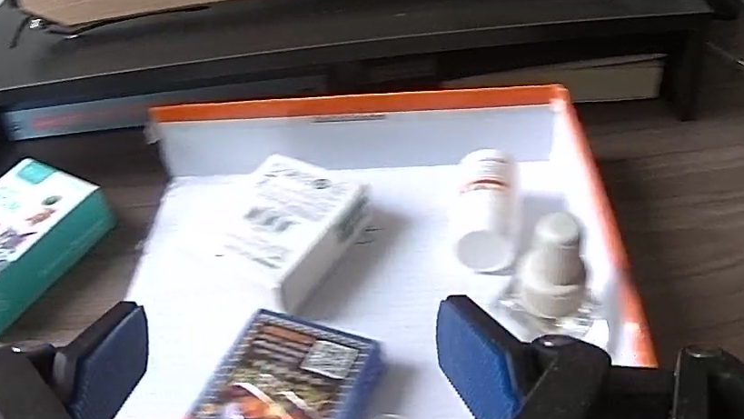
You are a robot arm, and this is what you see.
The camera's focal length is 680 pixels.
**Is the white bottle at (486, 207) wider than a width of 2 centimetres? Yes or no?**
Yes.

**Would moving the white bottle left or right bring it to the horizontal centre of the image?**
Left.

